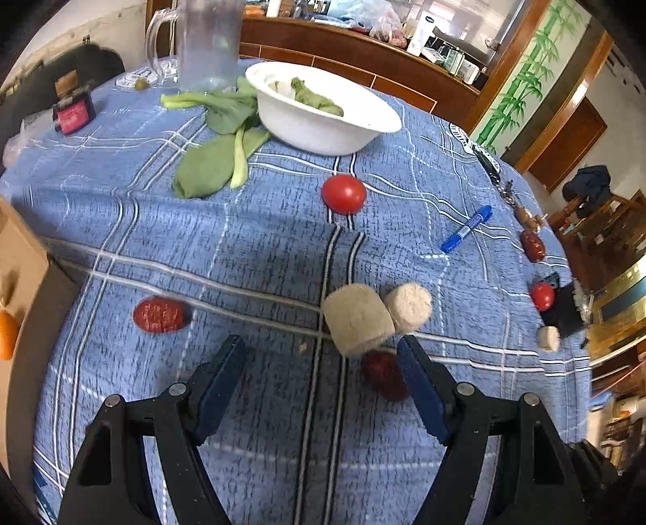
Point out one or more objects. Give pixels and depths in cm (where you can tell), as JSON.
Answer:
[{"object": "red date", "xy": [382, 375], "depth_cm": 11.9}, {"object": "white bowl", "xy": [323, 117], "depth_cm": 15.5}, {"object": "blue marker", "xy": [466, 227], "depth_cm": 21.1}, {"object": "clear pitcher", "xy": [210, 40]}, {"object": "cardboard box", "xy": [20, 258]}]

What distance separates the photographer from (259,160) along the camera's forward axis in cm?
18.8

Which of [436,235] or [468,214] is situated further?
[468,214]

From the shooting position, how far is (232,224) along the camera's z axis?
149 millimetres

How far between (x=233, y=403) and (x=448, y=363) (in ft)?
0.44

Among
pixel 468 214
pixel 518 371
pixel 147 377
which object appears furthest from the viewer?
pixel 468 214

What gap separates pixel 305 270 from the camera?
15.0 cm

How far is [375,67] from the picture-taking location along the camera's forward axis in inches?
21.07

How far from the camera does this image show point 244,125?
0.19 meters

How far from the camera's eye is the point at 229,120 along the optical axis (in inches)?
7.52

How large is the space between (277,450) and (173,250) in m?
0.13

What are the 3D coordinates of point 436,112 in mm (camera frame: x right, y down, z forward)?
(359, -498, 601)

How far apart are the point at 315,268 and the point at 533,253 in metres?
0.28

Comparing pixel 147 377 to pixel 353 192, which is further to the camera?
pixel 353 192

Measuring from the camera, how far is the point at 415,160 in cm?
25.2

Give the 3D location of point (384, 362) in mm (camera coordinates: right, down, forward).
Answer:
(33, 48, 123)

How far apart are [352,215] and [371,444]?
15.3cm

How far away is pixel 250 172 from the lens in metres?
0.18
